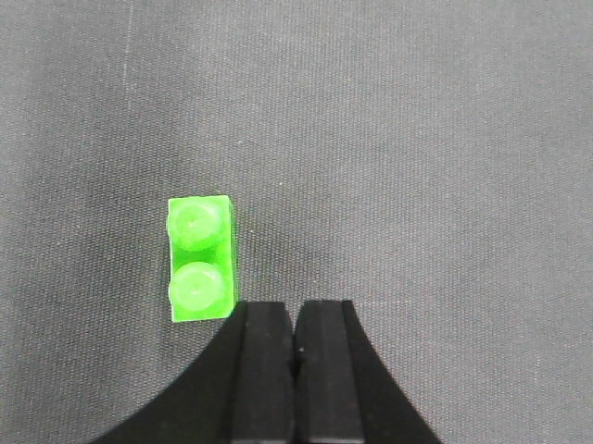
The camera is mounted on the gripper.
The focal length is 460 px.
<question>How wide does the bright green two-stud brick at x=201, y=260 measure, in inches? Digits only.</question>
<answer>1.2</answer>
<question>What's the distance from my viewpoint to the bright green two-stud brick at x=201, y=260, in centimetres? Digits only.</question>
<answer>21.4</answer>
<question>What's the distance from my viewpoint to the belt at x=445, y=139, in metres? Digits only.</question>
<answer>0.272</answer>
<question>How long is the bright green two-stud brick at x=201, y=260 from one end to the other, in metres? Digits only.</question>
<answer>0.056</answer>
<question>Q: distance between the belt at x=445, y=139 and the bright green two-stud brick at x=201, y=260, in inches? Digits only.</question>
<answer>6.3</answer>
